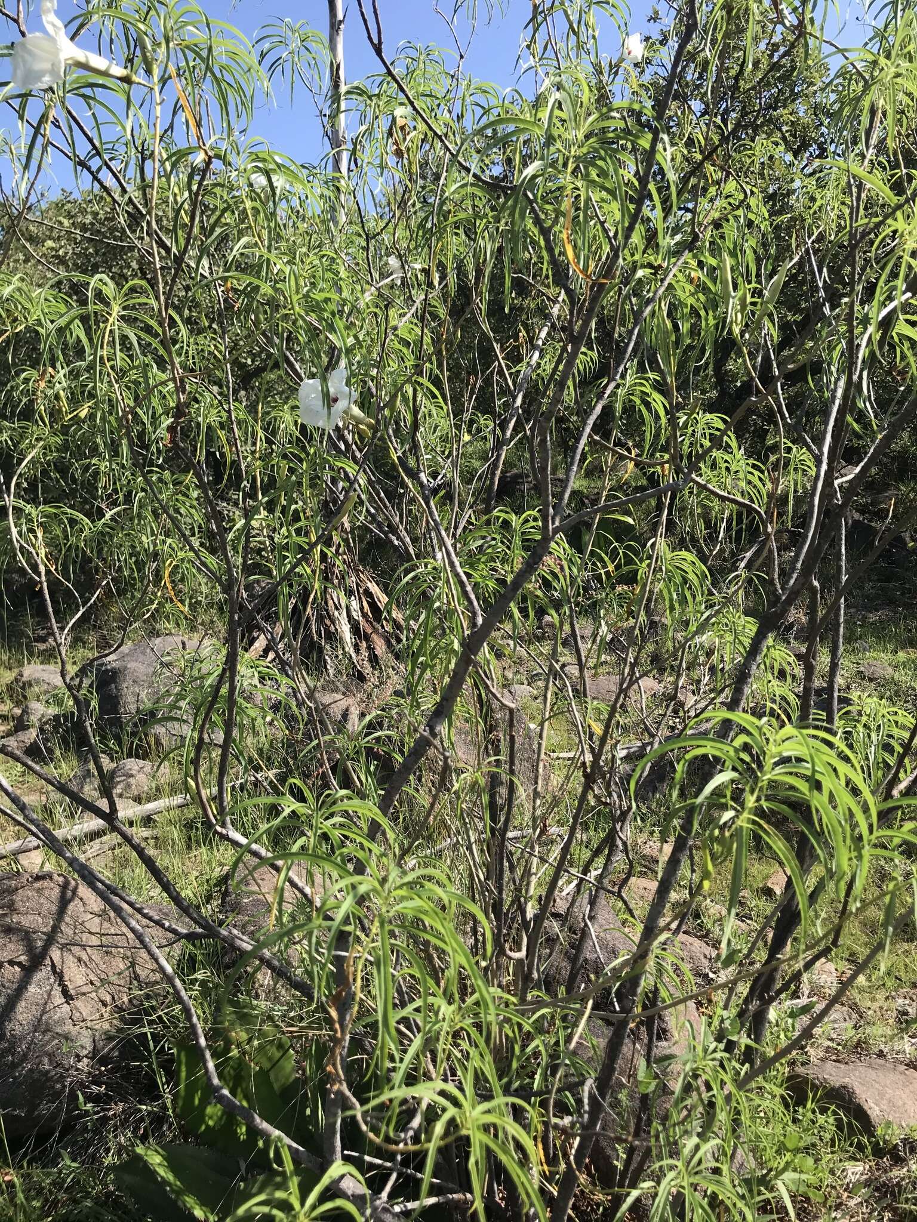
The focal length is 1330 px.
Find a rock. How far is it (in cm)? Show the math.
Location: (618, 950)
Edges: (555, 943), (716, 963)
Apparent size = √((716 − 555)² + (963 − 943)²) = 162 px
Physical size ≈ 36.0 cm
Distance = focal length × physical size / apparent size = 1330 × 36.0 / 162 = 295.6 cm
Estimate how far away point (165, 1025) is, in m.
2.982
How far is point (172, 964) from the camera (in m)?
3.105
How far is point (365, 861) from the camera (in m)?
1.777
